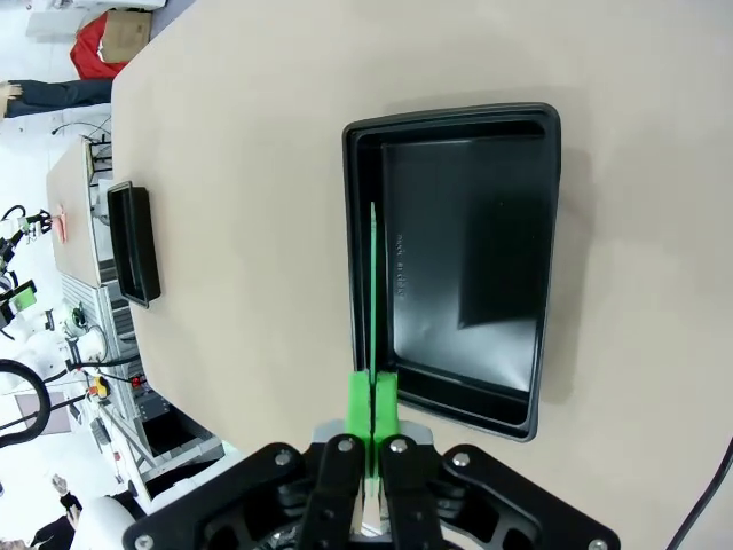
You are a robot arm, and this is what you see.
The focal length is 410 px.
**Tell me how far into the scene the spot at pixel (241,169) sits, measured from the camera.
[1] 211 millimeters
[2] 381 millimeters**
[2]

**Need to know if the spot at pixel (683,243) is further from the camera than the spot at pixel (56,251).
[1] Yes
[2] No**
[2]

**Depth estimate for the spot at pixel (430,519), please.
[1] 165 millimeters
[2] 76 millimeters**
[2]

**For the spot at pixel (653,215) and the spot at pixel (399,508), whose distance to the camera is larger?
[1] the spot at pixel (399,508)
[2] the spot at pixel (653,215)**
[2]

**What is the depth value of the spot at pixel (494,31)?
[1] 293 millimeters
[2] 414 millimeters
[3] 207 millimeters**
[3]

